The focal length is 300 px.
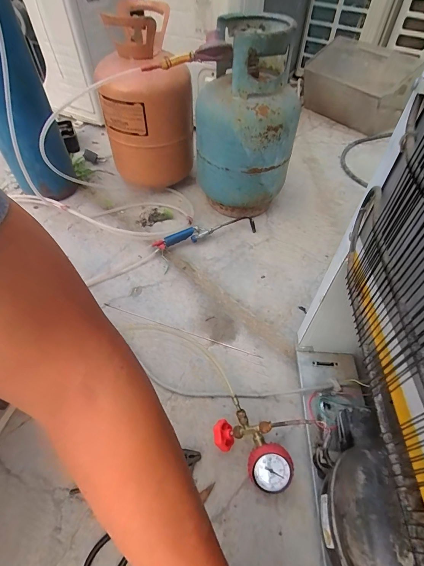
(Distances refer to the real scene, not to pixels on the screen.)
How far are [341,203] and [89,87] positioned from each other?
996 millimetres

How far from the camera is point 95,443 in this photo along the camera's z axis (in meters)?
0.198

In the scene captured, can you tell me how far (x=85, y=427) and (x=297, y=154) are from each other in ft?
4.031

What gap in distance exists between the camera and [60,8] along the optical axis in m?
0.951

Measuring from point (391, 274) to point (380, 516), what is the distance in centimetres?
24.8

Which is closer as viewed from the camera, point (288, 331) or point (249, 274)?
point (288, 331)

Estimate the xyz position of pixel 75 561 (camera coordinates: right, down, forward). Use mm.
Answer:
(-187, 380, 409)

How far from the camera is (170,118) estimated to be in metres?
0.832

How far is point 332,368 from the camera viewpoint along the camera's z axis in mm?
552

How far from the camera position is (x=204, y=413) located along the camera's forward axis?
53.3cm

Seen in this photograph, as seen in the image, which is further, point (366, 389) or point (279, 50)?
point (279, 50)

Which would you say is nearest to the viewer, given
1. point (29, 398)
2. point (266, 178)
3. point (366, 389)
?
point (29, 398)

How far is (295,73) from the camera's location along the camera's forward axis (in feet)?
5.720

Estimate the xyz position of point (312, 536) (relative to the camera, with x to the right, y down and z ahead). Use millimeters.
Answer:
(145, 364, 432)

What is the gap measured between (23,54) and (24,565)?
99.0 centimetres

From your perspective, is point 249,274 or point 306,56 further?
point 306,56

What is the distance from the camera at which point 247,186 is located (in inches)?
29.50

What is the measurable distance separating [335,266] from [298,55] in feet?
6.365

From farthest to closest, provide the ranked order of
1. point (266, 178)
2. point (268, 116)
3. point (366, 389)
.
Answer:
point (266, 178)
point (268, 116)
point (366, 389)

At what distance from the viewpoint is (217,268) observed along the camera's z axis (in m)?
0.751

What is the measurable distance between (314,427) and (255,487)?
13.0 centimetres

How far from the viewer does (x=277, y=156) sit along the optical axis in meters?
0.716

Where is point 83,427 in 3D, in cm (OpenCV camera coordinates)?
(-8.4, 9.5, 19.7)
